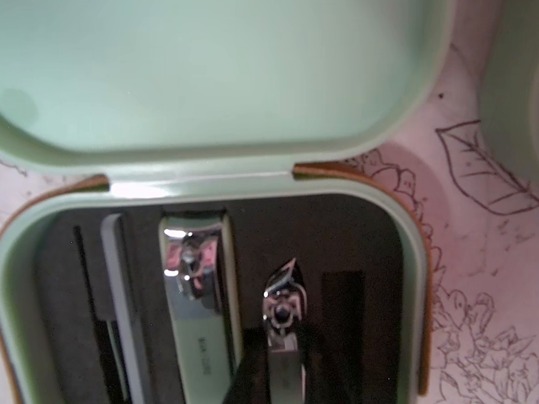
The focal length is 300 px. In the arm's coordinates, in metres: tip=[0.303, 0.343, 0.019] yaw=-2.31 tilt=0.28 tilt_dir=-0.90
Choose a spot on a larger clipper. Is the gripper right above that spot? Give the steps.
Larger clipper: at (204, 337)
Spot straight below the gripper: (287, 338)
Error right in the image: about -0.024 m
Error up in the image: about 0.011 m
Image right, in the arm's axes = (cos(yaw), sin(yaw)) = (cos(-2.31), sin(-2.31)) = (-0.674, -0.739)
Image up, in the arm's axes = (-sin(yaw), cos(yaw)) = (0.739, -0.674)
Move = error right * image right + error up * image up = -0.024 * (-0.674, -0.739) + 0.011 * (0.739, -0.674) = (0.024, 0.010) m
Target = tip + move = (0.303, 0.343) + (0.024, 0.010) = (0.327, 0.353) m
Distance to move = sqrt(0.024^2 + 0.010^2) = 0.026 m
Lined up (within 0.02 m)? 0.026 >= 0.02, so no
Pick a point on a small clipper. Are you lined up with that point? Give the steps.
Small clipper: at (282, 313)
Spot straight below the gripper: (287, 338)
Error right in the image: about -0.002 m
Error up in the image: about 0.017 m
Image right, in the arm's axes = (cos(yaw), sin(yaw)) = (cos(-2.31), sin(-2.31)) = (-0.674, -0.739)
Image up, in the arm's axes = (-sin(yaw), cos(yaw)) = (0.739, -0.674)
Move = error right * image right + error up * image up = -0.002 * (-0.674, -0.739) + 0.017 * (0.739, -0.674) = (0.014, -0.010) m
Target = tip + move = (0.303, 0.343) + (0.014, -0.010) = (0.317, 0.333) m
Distance to move = sqrt(0.014^2 + (-0.010)^2) = 0.017 m
Lined up (within 0.02 m)? 0.017 < 0.02, so yes
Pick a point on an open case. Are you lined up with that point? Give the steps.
Open case: at (416, 291)
Spot straight below the gripper: (287, 338)
Error right in the image: about 0.037 m
Error up in the image: about 0.022 m
Image right, in the arm's axes = (cos(yaw), sin(yaw)) = (cos(-2.31), sin(-2.31)) = (-0.674, -0.739)
Image up, in the arm's axes = (-sin(yaw), cos(yaw)) = (0.739, -0.674)
Move = error right * image right + error up * image up = 0.037 * (-0.674, -0.739) + 0.022 * (0.739, -0.674) = (-0.009, -0.042) m
Target = tip + move = (0.303, 0.343) + (-0.009, -0.042) = (0.294, 0.301) m
Distance to move = sqrt((-0.009)^2 + (-0.042)^2) = 0.043 m
Lined up (within 0.02 m)? 0.043 >= 0.02, so no
